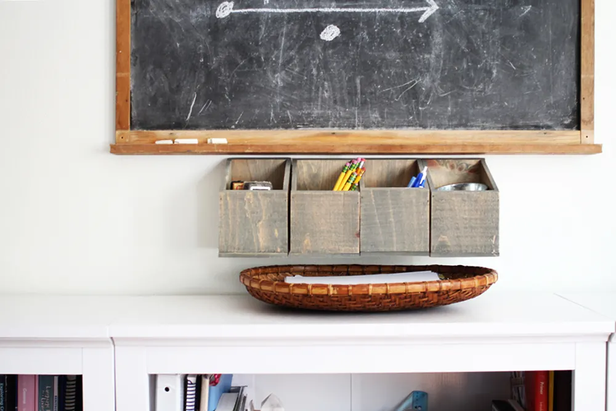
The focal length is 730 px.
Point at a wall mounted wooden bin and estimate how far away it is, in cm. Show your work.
Position in the image: (255, 209)
Edge pixels: (247, 256), (262, 158)
Size in pixels = sqrt((262 - 247)^2 + (256 - 158)^2) = 99 px
Actual size ≈ 18.2 cm
Distance = focal length * actual size / size in pixels = 730 * 18.2 / 99 = 134.2 cm
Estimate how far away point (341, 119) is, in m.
1.456
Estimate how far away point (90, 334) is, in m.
1.189
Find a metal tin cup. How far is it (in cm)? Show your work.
Position in the image: (464, 187)
Edge pixels: (436, 189), (487, 186)
Size in pixels = sqrt((487 - 436)^2 + (189 - 186)^2) = 51 px
Actual size ≈ 9.9 cm
Distance = focal length * actual size / size in pixels = 730 * 9.9 / 51 = 141.7 cm
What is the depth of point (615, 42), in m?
1.478
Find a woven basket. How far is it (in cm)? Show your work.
Position in the image: (365, 292)
Edge pixels: (247, 289), (496, 280)
Size in pixels = sqrt((496 - 247)^2 + (289 - 280)^2) = 249 px
Actual size ≈ 41.7 cm
Distance = focal length * actual size / size in pixels = 730 * 41.7 / 249 = 122.3 cm
